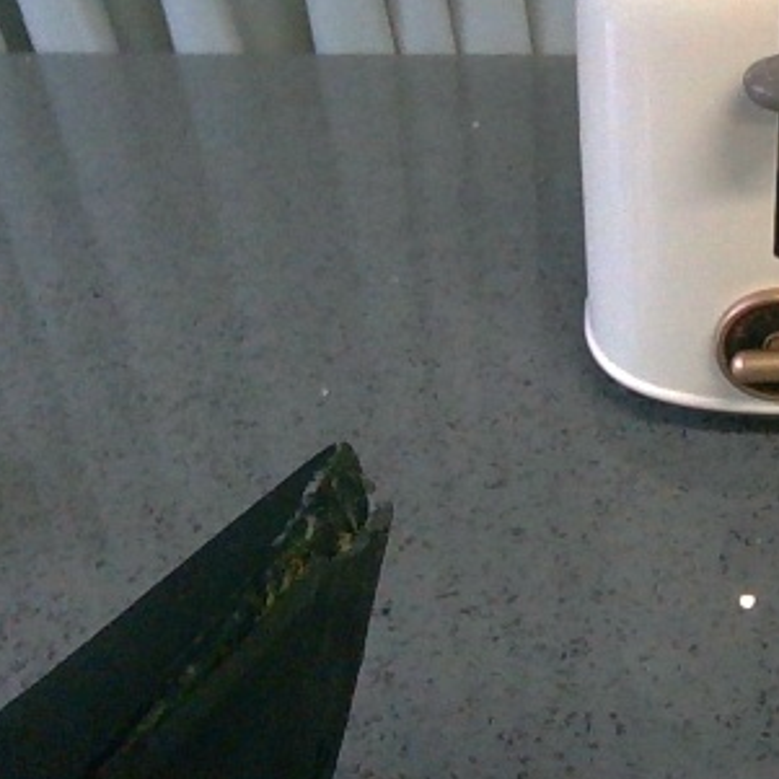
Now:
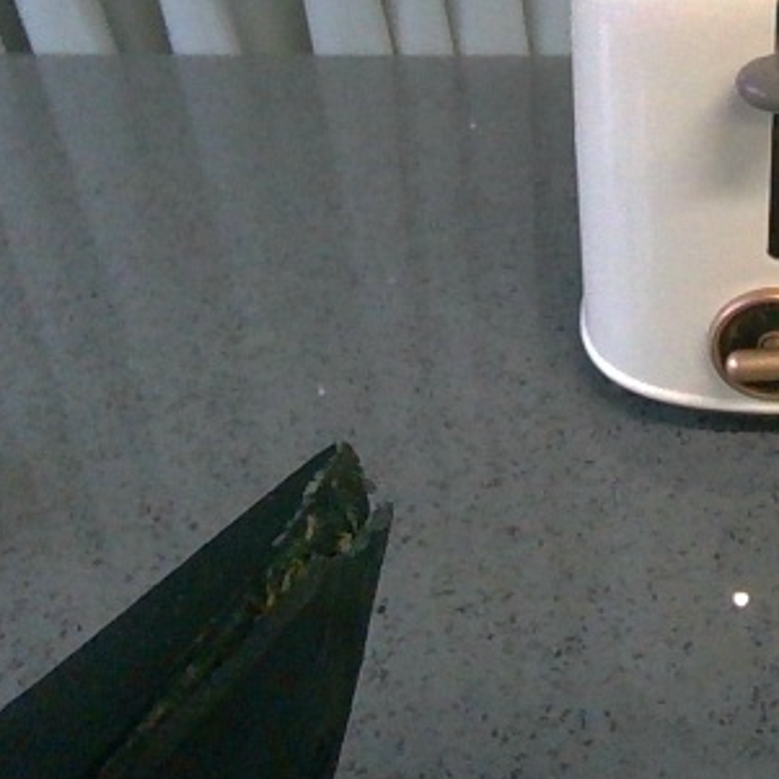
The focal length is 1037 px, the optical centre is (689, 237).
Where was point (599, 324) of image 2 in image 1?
[603, 324]
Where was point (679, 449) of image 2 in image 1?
[684, 449]
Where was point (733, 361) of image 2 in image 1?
[739, 361]
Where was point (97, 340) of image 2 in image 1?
[99, 339]
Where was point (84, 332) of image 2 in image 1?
[86, 331]
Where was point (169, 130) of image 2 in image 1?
[171, 129]
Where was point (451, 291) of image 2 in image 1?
[454, 290]
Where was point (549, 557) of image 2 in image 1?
[554, 559]
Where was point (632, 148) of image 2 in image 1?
[638, 148]
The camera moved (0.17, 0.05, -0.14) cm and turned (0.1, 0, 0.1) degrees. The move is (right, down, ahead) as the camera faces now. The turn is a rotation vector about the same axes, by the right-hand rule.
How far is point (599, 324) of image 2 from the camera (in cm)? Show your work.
Same point in image 1: (603, 324)
Lens distortion: small
Corrected for the turn = (603, 324) rotated by (-0.1, 0, -0.1) degrees = (603, 326)
Disparity in x = 603 - 599 = 4 px, too small to triangulate
Estimated depth ≈ 34.0 cm
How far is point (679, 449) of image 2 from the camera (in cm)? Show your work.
Same point in image 1: (684, 449)
Lens distortion: small
Corrected for the turn = (684, 449) rotated by (-0.1, 0, -0.1) degrees = (684, 451)
Disparity in x = 684 - 679 = 5 px, too small to triangulate
Estimated depth ≈ 33.5 cm
